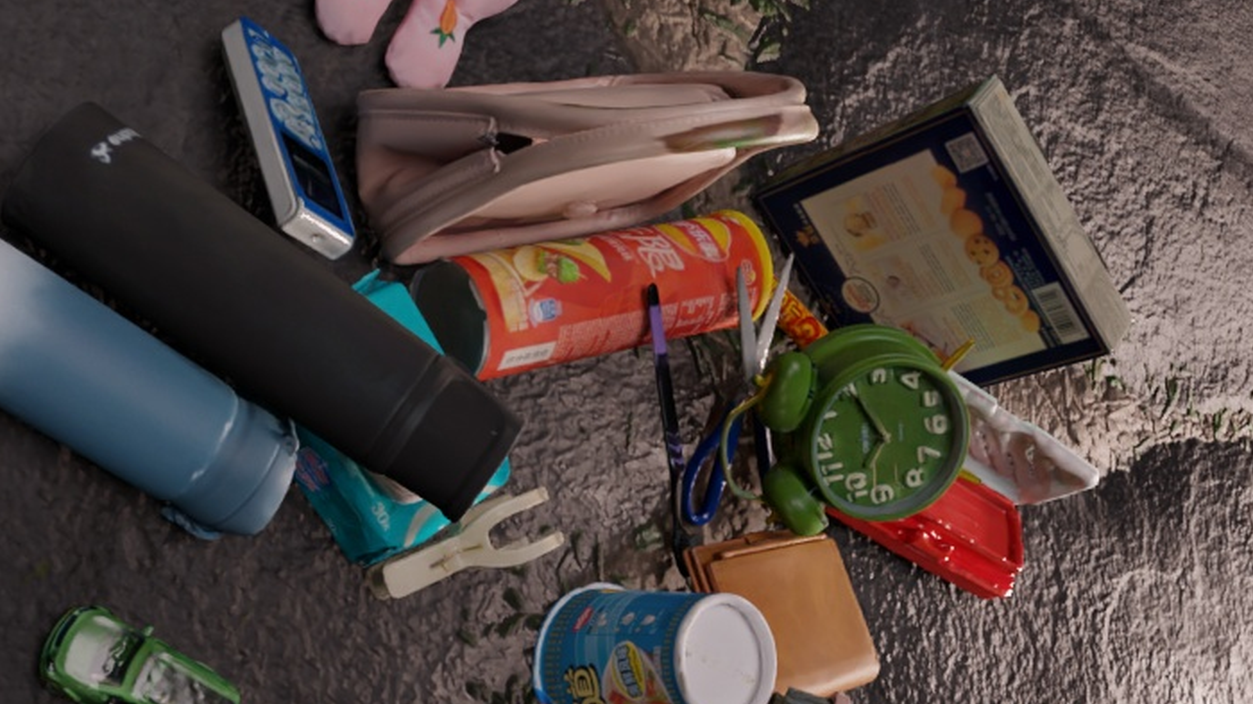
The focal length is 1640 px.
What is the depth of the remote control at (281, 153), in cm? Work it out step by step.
Edges: (241, 17), (330, 260)
True size parallel to the image plane: about 12.7 cm
Size in the image = sqrt((330 - 241)^2 + (260 - 17)^2) = 259 px
Depth = focal length * true size / size in the image = 1640 * 12.7 / 259 = 80.4 cm
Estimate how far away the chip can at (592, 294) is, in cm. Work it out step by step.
Edges: (430, 328), (775, 257)
True size parallel to the image plane: about 19.8 cm
Size in the image = sqrt((775 - 430)^2 + (328 - 257)^2) = 352 px
Depth = focal length * true size / size in the image = 1640 * 19.8 / 352 = 92.2 cm
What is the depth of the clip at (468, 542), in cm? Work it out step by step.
Edges: (372, 587), (565, 536)
True size parallel to the image plane: about 10.3 cm
Size in the image = sqrt((565 - 372)^2 + (587 - 536)^2) = 200 px
Depth = focal length * true size / size in the image = 1640 * 10.3 / 200 = 84.5 cm
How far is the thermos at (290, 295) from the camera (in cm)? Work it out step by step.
Edges: (25, 152), (492, 477)
True size parallel to the image plane: about 26.3 cm
Size in the image = sqrt((492 - 25)^2 + (477 - 152)^2) = 569 px
Depth = focal length * true size / size in the image = 1640 * 26.3 / 569 = 75.8 cm
